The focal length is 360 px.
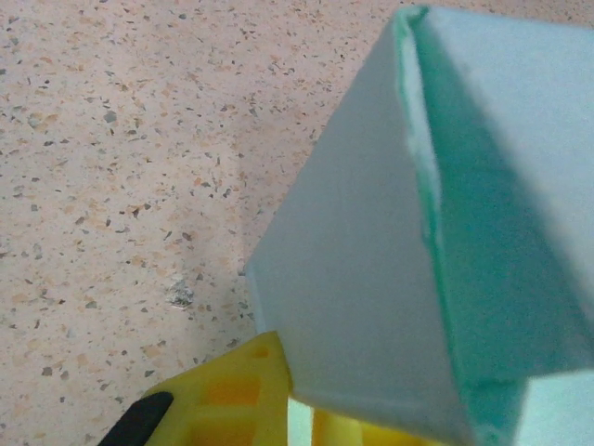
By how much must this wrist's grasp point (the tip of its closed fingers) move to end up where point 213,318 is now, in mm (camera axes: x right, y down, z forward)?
(-28, -3, 23)

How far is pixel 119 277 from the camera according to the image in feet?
0.370

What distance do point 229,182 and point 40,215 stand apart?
0.203ft

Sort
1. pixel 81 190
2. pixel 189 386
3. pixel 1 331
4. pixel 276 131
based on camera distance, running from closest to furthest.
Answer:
1. pixel 189 386
2. pixel 1 331
3. pixel 81 190
4. pixel 276 131

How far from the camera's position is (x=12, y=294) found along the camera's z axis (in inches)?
4.05

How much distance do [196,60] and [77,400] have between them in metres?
0.131

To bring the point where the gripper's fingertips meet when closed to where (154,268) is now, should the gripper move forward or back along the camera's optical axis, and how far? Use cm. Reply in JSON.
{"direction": "forward", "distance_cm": 2.4}

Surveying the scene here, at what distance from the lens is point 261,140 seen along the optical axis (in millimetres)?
148

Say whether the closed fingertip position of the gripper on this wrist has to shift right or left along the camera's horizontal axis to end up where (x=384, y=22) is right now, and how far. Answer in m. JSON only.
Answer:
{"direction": "right", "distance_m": 0.048}

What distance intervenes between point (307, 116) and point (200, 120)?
4.7 cm

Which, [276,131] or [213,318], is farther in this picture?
[276,131]

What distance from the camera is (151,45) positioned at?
0.491ft

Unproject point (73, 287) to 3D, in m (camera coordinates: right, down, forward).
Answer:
(-0.067, 0.020, 0.108)

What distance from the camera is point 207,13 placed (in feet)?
0.544

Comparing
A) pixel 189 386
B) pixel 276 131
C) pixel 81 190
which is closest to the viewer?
pixel 189 386

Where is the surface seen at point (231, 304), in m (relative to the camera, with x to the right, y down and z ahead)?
(-0.022, 0.027, 0.120)

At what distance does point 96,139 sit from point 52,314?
6.1 centimetres

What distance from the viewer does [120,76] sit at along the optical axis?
14.0 cm

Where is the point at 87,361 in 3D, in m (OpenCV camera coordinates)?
(-0.060, 0.040, 0.102)

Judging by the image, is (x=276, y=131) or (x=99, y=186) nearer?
(x=99, y=186)

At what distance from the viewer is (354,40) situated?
7.42 inches

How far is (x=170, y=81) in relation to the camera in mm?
146

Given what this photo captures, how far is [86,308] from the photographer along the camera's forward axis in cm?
10.7

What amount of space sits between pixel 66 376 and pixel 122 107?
0.307 feet

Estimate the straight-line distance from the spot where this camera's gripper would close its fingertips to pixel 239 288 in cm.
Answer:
3.8

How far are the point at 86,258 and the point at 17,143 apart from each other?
0.155 ft

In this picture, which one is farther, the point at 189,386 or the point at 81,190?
the point at 81,190
